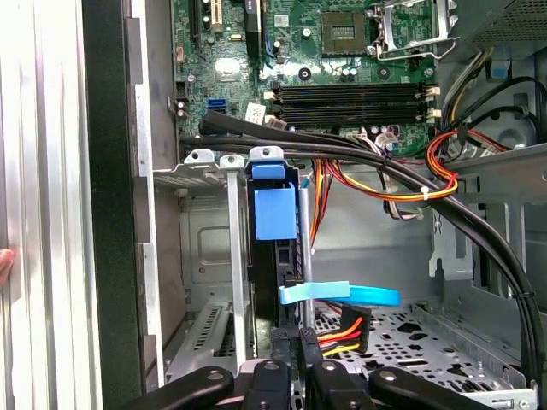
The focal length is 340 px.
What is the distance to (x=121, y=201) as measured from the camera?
15.4 cm

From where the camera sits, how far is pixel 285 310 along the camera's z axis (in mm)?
179

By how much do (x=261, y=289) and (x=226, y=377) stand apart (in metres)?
0.074

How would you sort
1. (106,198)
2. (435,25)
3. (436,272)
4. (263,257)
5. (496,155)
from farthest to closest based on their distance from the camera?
(435,25)
(436,272)
(496,155)
(263,257)
(106,198)

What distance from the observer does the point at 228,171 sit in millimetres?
176

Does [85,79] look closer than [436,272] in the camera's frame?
Yes

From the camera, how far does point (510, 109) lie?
330 millimetres

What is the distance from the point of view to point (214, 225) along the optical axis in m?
0.327

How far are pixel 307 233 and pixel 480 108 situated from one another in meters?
0.263

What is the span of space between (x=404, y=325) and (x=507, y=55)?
0.275m

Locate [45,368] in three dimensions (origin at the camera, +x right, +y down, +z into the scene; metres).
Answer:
(-0.220, 0.154, 0.323)

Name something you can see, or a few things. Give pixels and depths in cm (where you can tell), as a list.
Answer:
- red-yellow-black power plug [342,328]
- flat blue cable [342,295]
- disk [273,257]: 17.9 cm

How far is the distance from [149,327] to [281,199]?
90mm

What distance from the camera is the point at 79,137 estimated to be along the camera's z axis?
32.3cm

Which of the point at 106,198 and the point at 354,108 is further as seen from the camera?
the point at 354,108

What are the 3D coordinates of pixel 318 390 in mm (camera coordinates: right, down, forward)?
(13, 55, 101)

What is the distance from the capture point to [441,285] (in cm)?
33.7

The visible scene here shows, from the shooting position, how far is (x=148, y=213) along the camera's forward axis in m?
0.164
